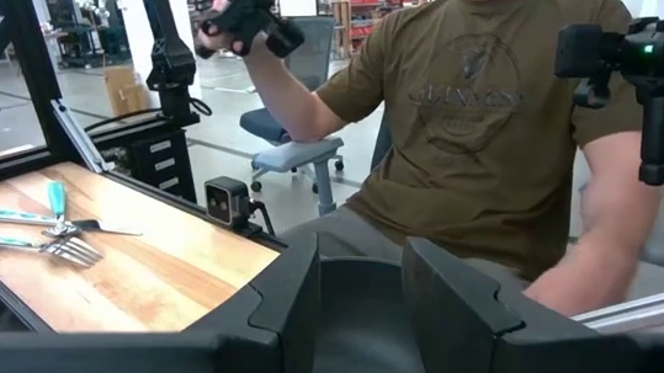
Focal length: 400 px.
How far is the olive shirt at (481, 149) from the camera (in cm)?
57.1
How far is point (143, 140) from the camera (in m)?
0.77
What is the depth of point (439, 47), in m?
0.59
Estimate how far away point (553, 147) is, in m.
0.53
